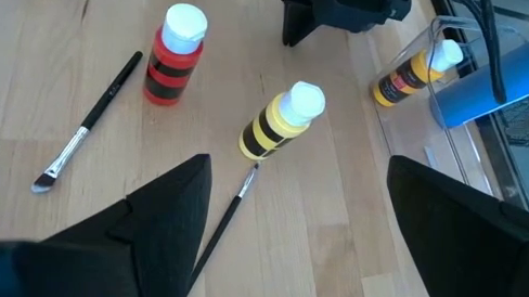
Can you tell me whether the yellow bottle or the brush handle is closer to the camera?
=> brush handle
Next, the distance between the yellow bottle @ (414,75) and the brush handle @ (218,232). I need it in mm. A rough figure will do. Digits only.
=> 245
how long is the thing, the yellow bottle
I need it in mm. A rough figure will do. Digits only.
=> 103
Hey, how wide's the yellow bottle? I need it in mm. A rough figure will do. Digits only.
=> 32
